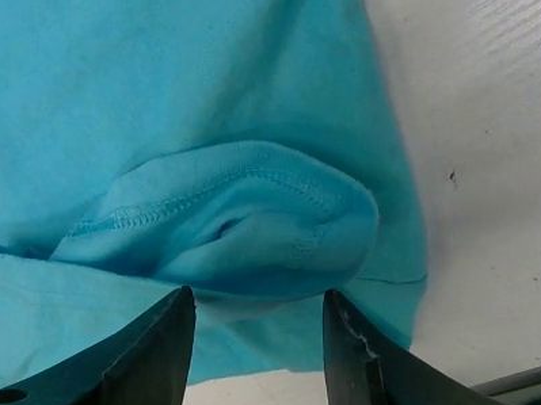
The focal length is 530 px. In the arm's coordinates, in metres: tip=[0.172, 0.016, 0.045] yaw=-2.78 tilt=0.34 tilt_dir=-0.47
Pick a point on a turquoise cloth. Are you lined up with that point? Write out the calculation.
Turquoise cloth: pixel (109, 109)
Going straight down, the gripper lands at: (276, 257)
Gap right in the picture: about -0.053 m
Gap up in the picture: about 0.040 m
Picture right, in the arm's axes = (cos(yaw), sin(yaw)) = (cos(-2.78), sin(-2.78)) = (-0.935, -0.354)
Picture up, in the arm's axes = (-sin(yaw), cos(yaw)) = (0.354, -0.935)
Move = gap right * picture right + gap up * picture up = -0.053 * (-0.935, -0.354) + 0.040 * (0.354, -0.935) = (0.064, -0.019) m
New position = tip + move = (0.172, 0.016) + (0.064, -0.019) = (0.236, -0.003) m
Distance to move = sqrt(0.064^2 + (-0.019)^2) = 0.067 m
Lined up (within 0.02 m)? 0.067 >= 0.02, so no
